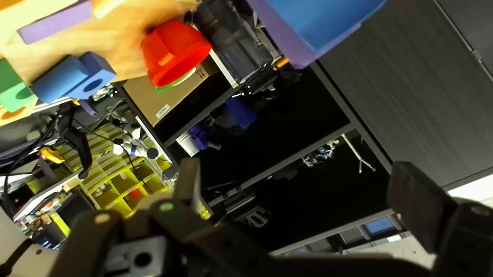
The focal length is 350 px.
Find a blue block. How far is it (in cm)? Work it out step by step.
Pixel: (68, 73)
Edge pixels: (38, 97), (82, 63)
Size in the image = √((82 − 38)² + (97 − 63)²) = 56 px
Real size ≈ 8.2 cm
Distance = focal length × real size / size in the image = 350 × 8.2 / 56 = 51.2 cm
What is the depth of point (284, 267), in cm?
8.1
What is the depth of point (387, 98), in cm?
117.8
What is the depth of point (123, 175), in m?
3.68
